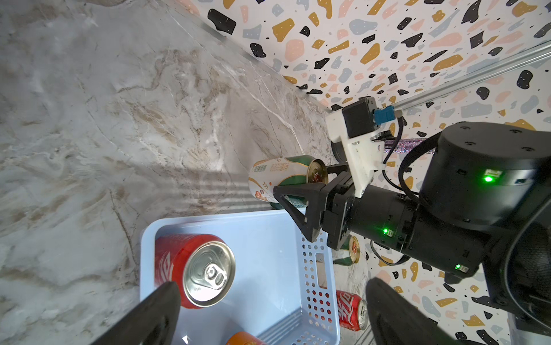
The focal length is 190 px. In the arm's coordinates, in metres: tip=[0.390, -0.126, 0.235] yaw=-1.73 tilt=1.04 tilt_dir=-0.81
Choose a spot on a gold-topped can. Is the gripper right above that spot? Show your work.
Gold-topped can: at (301, 169)
Where the gripper would land: (183, 268)
Offset right in the picture ~ 0.113 m
Offset up in the picture ~ 0.101 m
Picture right, in the arm's axes = (cos(yaw), sin(yaw)) = (cos(-1.73), sin(-1.73)) = (-0.159, -0.987)
Picture up, in the arm's axes = (-sin(yaw), cos(yaw)) = (0.987, -0.159)
Move = offset right * picture right + offset up * picture up = 0.113 * (-0.159, -0.987) + 0.101 * (0.987, -0.159) = (0.082, -0.128) m
Goal = tip + move = (0.390, -0.126) + (0.082, -0.128) = (0.472, -0.254) m
Distance to move = sqrt(0.082**2 + (-0.128)**2) = 0.152 m
Lined up (within 0.02 m)? 0.152 >= 0.02, so no
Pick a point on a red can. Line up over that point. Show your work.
Red can: at (194, 259)
Where the gripper would land: (183, 268)
Offset right in the picture ~ 0.009 m
Offset up in the picture ~ 0.007 m
Picture right, in the arm's axes = (cos(yaw), sin(yaw)) = (cos(-1.73), sin(-1.73)) = (-0.159, -0.987)
Picture up, in the arm's axes = (-sin(yaw), cos(yaw)) = (0.987, -0.159)
Move = offset right * picture right + offset up * picture up = 0.009 * (-0.159, -0.987) + 0.007 * (0.987, -0.159) = (0.005, -0.010) m
Goal = tip + move = (0.390, -0.126) + (0.005, -0.010) = (0.395, -0.136) m
Distance to move = sqrt(0.005**2 + (-0.010)**2) = 0.011 m
Lined up before moving (within 0.02 m)? 0.011 < 0.02, so yes
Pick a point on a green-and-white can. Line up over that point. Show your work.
Green-and-white can: at (347, 255)
Where the gripper would land: (183, 268)
Offset right in the picture ~ 0.331 m
Offset up in the picture ~ -0.007 m (measured parallel to the ground, though from here the point appears above the landing spot)
Picture right, in the arm's axes = (cos(yaw), sin(yaw)) = (cos(-1.73), sin(-1.73)) = (-0.159, -0.987)
Picture up, in the arm's axes = (-sin(yaw), cos(yaw)) = (0.987, -0.159)
Move = offset right * picture right + offset up * picture up = 0.331 * (-0.159, -0.987) + (-0.007) * (0.987, -0.159) = (-0.060, -0.326) m
Goal = tip + move = (0.390, -0.126) + (-0.060, -0.326) = (0.330, -0.452) m
Distance to move = sqrt((-0.060)**2 + (-0.326)**2) = 0.331 m
Lined up before moving (within 0.02 m)? 0.331 >= 0.02, so no
